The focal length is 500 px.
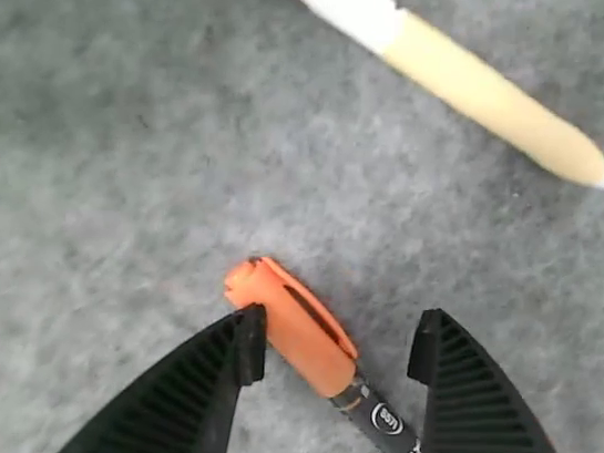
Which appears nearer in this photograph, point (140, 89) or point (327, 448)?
point (140, 89)

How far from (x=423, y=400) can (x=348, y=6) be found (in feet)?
0.33

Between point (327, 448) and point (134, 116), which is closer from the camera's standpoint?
point (134, 116)

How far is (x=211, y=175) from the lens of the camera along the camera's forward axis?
11.5 centimetres

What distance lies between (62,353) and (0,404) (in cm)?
2.1

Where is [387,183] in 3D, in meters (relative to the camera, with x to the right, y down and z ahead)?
(0.021, -0.010, 0.121)

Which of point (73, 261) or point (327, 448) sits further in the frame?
point (327, 448)

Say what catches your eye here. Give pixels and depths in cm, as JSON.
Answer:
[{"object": "orange cap", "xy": [292, 325], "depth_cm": 12.2}, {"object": "grey carpeted table", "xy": [69, 140], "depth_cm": 10.9}]

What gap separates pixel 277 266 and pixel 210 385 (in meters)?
0.03

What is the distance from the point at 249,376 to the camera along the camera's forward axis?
0.363ft

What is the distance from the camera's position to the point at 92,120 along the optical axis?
10.9cm

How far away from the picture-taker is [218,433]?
9.6 cm

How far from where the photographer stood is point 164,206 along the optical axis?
0.379ft

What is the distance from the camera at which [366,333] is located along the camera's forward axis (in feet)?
0.43

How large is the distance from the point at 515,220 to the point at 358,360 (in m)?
0.05

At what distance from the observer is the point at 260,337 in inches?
4.62

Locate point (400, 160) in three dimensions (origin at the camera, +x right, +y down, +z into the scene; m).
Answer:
(0.024, -0.016, 0.120)

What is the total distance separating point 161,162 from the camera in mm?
113
